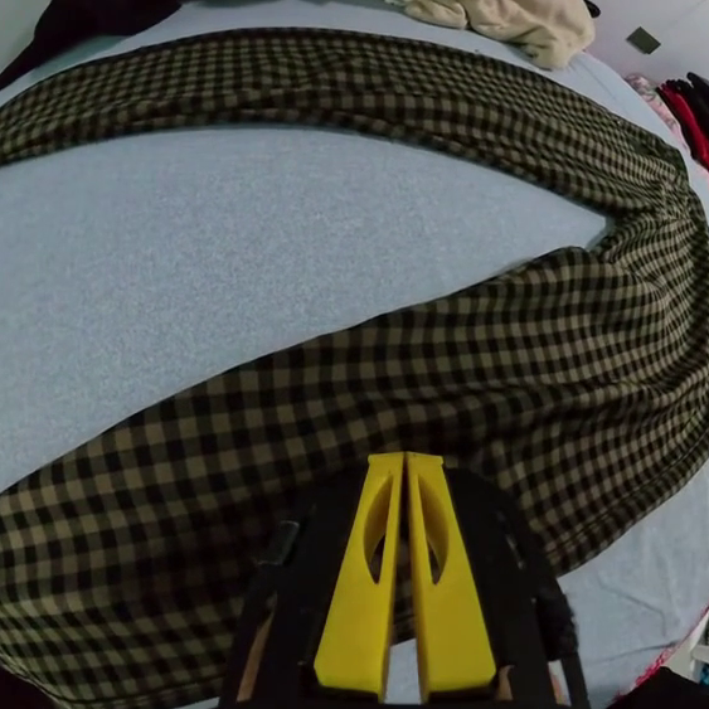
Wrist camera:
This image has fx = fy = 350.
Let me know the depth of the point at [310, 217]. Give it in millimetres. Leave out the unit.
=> 214
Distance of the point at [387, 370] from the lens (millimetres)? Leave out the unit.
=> 181
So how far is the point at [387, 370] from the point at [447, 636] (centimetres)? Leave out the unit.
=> 13.7
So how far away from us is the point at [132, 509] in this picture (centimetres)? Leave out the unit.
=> 13.3
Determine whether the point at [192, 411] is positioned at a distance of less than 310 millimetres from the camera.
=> Yes.
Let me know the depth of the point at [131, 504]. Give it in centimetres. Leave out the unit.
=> 13.4
